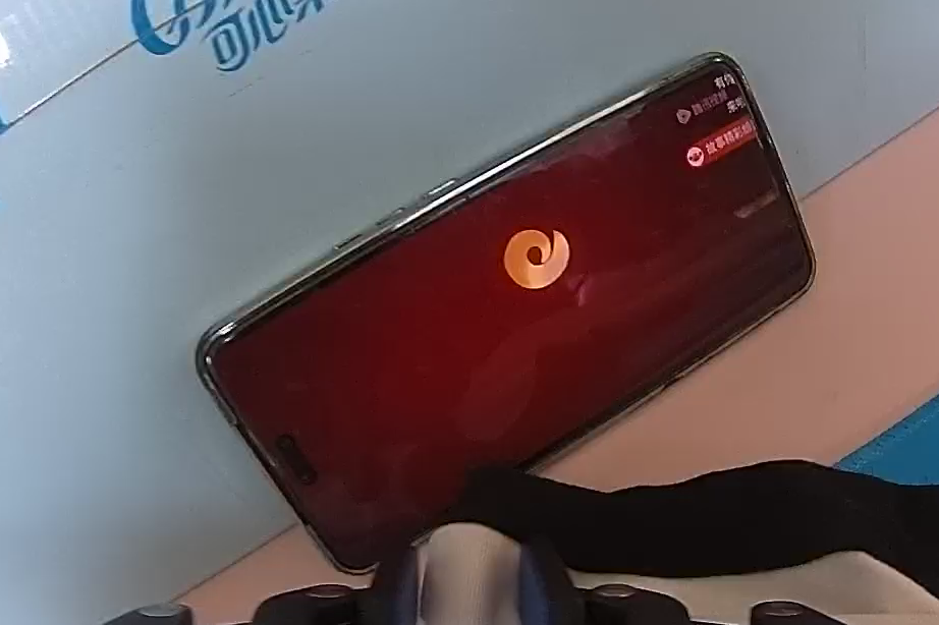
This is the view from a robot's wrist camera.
Is the breadth of the phone smaller than 10 cm? (yes/no)
yes

Could you check which is nearer to the camera, the phone or the dark garment? Reply in plain English.
Between the phone and the dark garment, the one that comes first in depth is the dark garment.

Kindly provide the distance between the dark garment at 767,515 and the phone at 546,290. Use centimeters. No need to be exact. Reply in plain English.
Measured in 3D, the distance from the dark garment at 767,515 to the phone at 546,290 is 8 cm.

